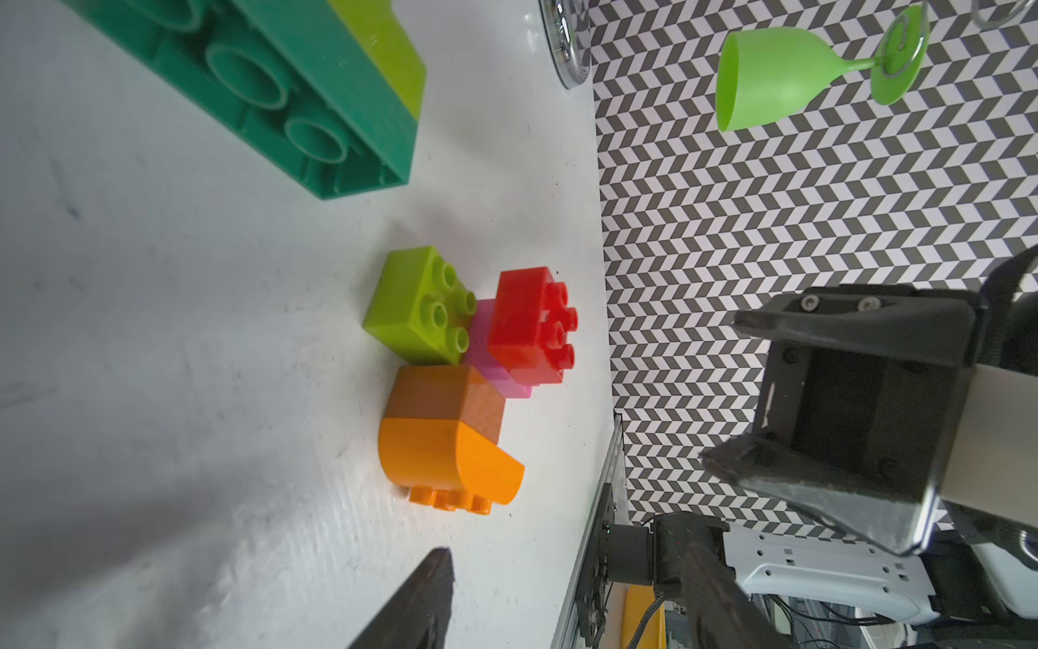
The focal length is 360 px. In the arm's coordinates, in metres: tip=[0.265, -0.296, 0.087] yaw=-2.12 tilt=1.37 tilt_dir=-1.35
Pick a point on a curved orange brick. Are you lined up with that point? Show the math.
Curved orange brick: at (438, 458)
Spot straight below the gripper: (346, 539)
Gap right in the image ≈ 0.014 m
Gap up in the image ≈ 0.023 m
Image right, in the arm's axes = (cos(yaw), sin(yaw)) = (cos(-2.12), sin(-2.12)) = (-0.522, -0.853)
Image up, in the arm's axes = (-sin(yaw), cos(yaw)) = (0.853, -0.522)
Move = gap right × image right + gap up × image up = 0.014 × (-0.522, -0.853) + 0.023 × (0.853, -0.522) = (0.012, -0.024) m
Goal = tip + move = (0.265, -0.296) + (0.012, -0.024) = (0.277, -0.320) m
Distance to move = √(0.012² + (-0.024)²) = 0.027 m
Lined up (within 0.02 m)? 0.027 ≥ 0.02, so no
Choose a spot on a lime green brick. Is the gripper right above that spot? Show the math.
Lime green brick: at (423, 305)
Spot straight below the gripper: (346, 539)
Gap right in the image ≈ 0.000 m
Gap up in the image ≈ 0.071 m
Image right, in the arm's axes = (cos(yaw), sin(yaw)) = (cos(-2.12), sin(-2.12)) = (-0.522, -0.853)
Image up, in the arm's axes = (-sin(yaw), cos(yaw)) = (0.853, -0.522)
Move = gap right × image right + gap up × image up = 0.000 × (-0.522, -0.853) + 0.071 × (0.853, -0.522) = (0.061, -0.037) m
Goal = tip + move = (0.265, -0.296) + (0.061, -0.037) = (0.326, -0.333) m
Distance to move = √(0.061² + (-0.037)²) = 0.071 m
Lined up (within 0.02 m)? 0.071 ≥ 0.02, so no
